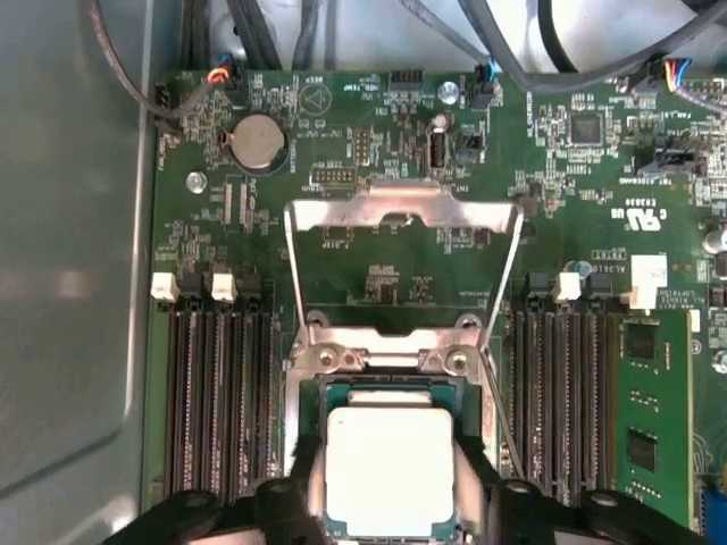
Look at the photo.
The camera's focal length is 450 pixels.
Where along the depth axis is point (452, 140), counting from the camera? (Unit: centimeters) 16.8 centimetres
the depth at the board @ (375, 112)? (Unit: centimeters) 17.0 centimetres
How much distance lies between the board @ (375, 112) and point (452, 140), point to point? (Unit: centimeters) 3.1 centimetres
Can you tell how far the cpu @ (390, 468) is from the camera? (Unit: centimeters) 15.5 centimetres
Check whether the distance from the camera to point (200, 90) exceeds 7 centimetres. Yes
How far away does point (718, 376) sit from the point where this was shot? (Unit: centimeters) 16.1 centimetres
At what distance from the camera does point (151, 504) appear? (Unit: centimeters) 16.1 centimetres
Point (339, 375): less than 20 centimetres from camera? Yes
